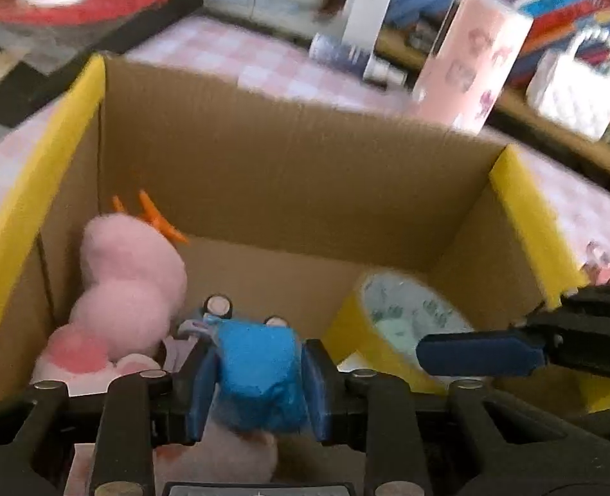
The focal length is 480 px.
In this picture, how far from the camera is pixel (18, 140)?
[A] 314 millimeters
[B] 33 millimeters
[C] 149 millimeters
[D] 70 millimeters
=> A
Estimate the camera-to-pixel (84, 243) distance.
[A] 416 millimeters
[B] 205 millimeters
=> B
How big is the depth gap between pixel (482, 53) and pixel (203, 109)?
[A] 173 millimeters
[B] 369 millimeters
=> A
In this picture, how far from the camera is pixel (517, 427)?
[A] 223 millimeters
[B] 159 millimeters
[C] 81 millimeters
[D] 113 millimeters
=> C
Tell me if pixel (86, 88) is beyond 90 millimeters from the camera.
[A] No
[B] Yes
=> B
